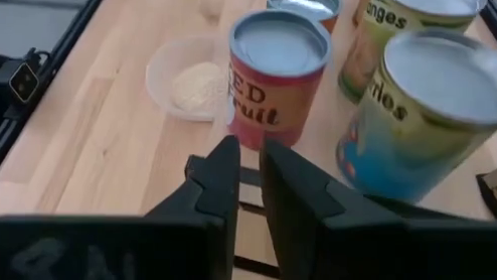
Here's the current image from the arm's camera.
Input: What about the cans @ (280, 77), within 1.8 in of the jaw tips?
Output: no
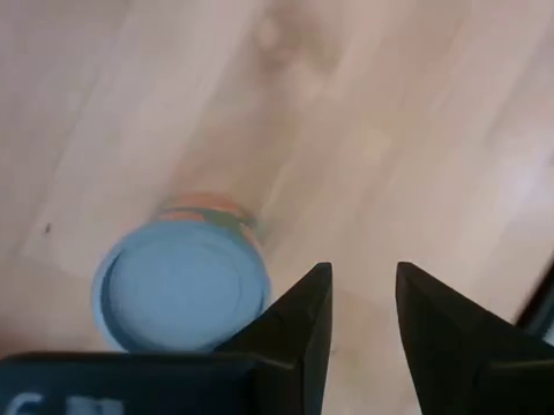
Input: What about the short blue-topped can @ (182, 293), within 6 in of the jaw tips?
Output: yes
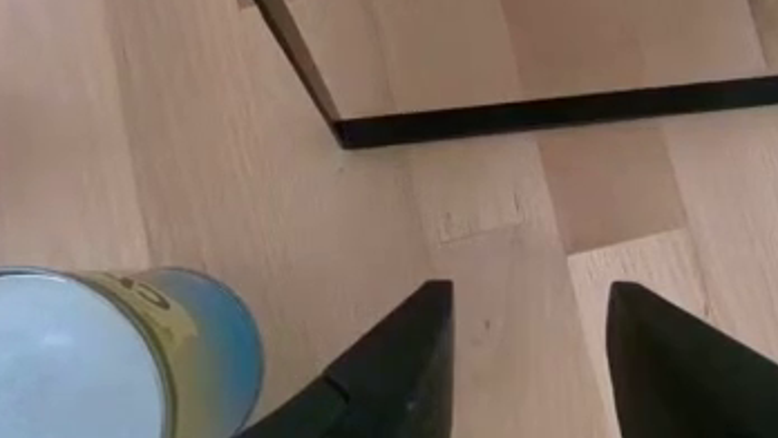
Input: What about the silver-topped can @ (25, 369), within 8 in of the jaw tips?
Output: yes
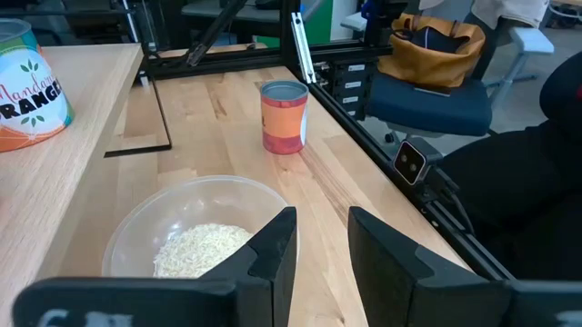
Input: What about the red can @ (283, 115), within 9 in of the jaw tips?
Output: no
